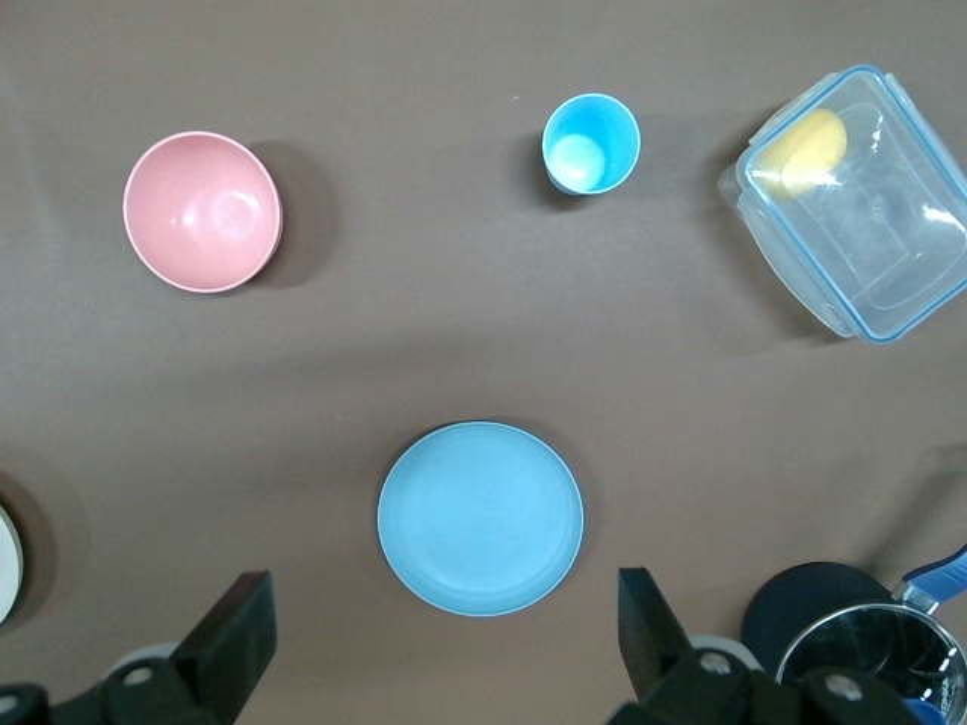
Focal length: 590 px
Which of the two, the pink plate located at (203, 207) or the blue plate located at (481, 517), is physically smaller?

the pink plate

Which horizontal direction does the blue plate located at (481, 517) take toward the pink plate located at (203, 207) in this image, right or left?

left

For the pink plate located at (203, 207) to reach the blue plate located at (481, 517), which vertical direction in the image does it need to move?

down

